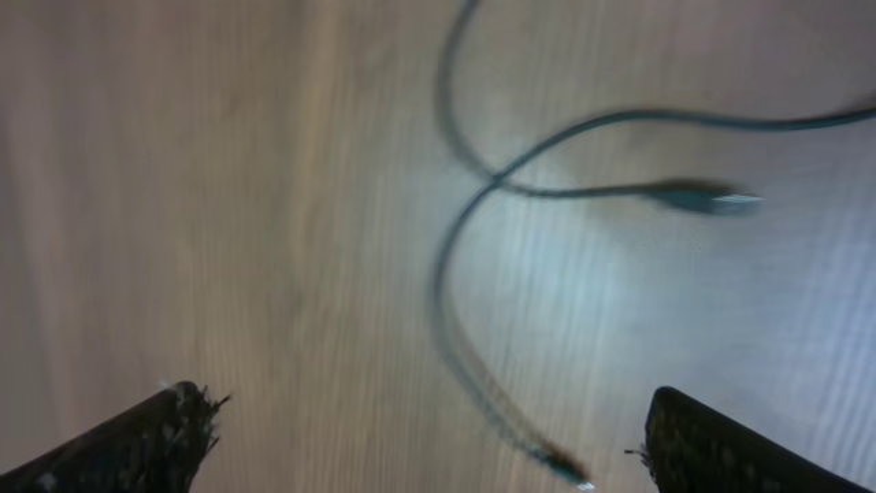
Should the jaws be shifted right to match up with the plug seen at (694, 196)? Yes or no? yes
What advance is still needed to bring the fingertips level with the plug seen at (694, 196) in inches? approximately 6 inches
